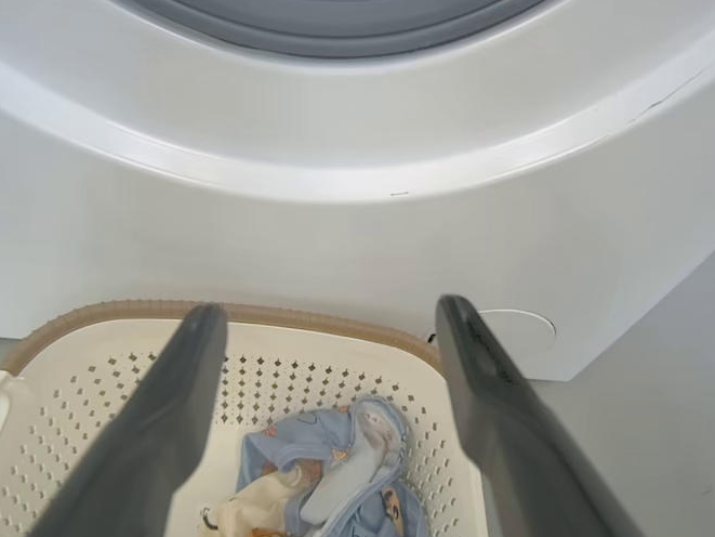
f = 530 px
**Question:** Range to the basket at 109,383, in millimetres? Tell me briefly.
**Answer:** Looks like 335 mm.

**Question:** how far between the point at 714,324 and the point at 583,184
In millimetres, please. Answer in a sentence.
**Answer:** The distance is about 382 mm.

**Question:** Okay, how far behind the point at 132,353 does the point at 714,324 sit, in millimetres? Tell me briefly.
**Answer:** Just about 234 mm.

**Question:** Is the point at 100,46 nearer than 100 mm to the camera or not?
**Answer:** no

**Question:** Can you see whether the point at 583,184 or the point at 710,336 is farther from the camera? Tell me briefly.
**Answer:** Looks like the point at 710,336.

